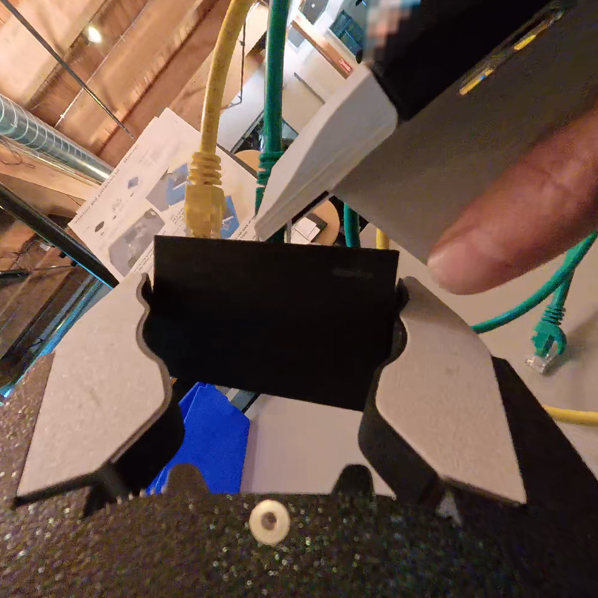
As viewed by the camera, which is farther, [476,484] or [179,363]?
[179,363]

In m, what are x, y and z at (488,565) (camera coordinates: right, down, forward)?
(0.025, 0.037, 0.047)

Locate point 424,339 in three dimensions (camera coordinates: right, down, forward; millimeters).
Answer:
(33, 11, 93)

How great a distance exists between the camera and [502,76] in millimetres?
74

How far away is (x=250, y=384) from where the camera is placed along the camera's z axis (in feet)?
0.375

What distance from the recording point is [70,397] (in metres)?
0.068

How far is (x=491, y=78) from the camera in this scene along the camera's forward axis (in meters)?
0.074

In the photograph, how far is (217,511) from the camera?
4.9 cm

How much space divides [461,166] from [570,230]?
26 millimetres

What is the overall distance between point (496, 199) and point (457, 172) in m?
0.012

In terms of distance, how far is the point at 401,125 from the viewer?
8.0 cm

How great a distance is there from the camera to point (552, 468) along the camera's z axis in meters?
0.064

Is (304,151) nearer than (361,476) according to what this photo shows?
No

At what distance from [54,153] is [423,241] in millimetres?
3712

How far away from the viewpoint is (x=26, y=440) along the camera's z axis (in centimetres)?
6.0

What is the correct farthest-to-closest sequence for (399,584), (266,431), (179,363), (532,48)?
(266,431) > (179,363) > (532,48) > (399,584)

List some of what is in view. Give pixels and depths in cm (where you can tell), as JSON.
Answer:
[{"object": "green cord", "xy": [273, 78]}, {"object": "yellow cord", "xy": [205, 196]}, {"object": "black switch", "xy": [273, 314], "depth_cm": 10.9}]
